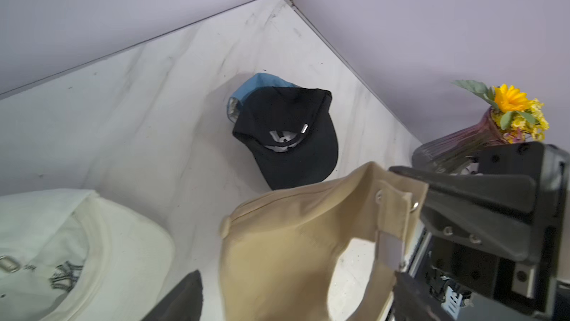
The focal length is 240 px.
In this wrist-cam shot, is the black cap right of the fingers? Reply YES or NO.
NO
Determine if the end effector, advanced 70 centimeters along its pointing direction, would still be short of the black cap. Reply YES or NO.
NO
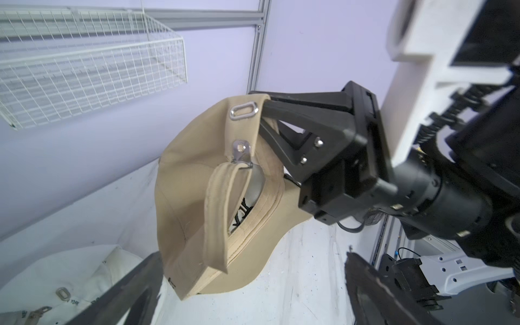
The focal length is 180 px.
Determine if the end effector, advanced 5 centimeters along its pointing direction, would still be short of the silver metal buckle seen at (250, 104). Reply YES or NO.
YES
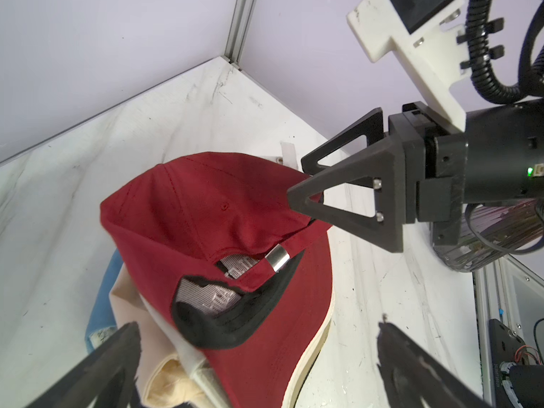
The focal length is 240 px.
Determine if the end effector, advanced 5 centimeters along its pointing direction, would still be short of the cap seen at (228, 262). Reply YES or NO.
YES
